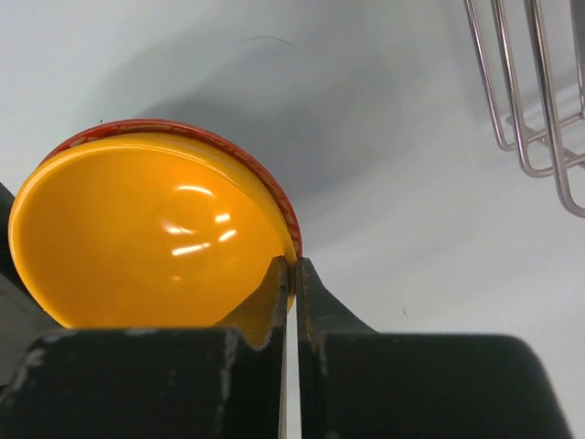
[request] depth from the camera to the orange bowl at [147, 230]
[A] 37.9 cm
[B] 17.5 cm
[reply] [B]
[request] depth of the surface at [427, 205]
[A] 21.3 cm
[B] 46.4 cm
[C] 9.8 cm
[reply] [A]
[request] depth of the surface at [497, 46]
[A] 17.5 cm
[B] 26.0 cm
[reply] [A]
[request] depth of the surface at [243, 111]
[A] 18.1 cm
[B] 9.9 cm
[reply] [A]
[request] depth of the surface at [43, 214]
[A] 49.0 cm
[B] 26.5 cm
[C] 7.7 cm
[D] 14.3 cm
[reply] [D]
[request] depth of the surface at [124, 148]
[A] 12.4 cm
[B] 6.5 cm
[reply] [A]
